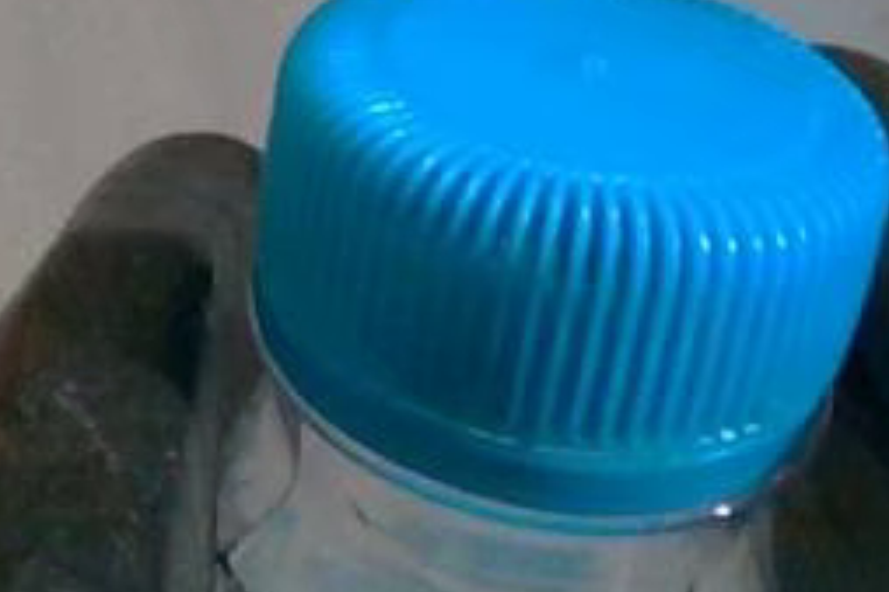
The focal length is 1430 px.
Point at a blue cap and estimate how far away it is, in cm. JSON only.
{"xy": [572, 236], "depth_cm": 5.8}
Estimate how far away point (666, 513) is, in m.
0.065
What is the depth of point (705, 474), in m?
0.064
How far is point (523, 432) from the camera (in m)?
0.061
